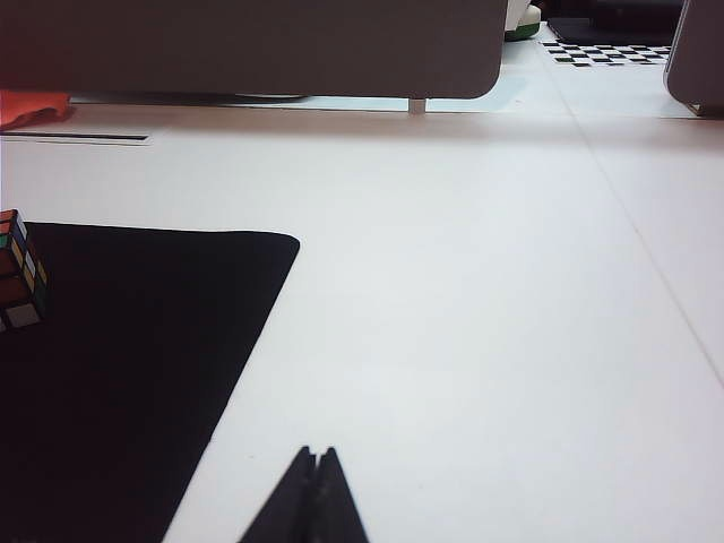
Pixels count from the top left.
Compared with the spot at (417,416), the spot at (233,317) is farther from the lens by 6.6 centimeters.
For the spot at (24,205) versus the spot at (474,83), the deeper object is the spot at (474,83).
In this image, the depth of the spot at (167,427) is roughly 26.5 centimeters.
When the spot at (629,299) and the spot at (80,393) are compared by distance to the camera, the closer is the spot at (80,393).
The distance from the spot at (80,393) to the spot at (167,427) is 6.1 centimeters.
